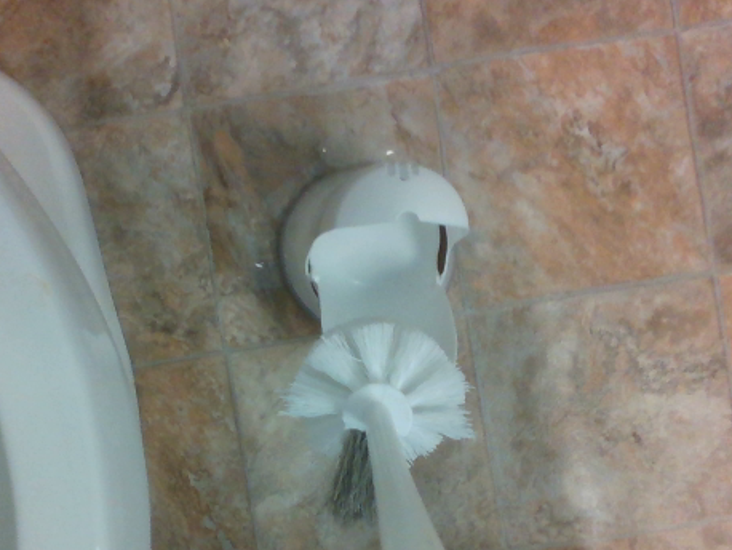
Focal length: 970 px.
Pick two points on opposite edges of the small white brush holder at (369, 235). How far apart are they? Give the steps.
Physical span ≈ 13.2 cm
Edges: (282, 247), (452, 263)
Span in pixels = sqrt((452 - 282)^2 + (263 - 247)^2) = 171 px
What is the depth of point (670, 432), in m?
0.776
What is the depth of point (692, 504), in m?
0.777
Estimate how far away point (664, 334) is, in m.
0.774
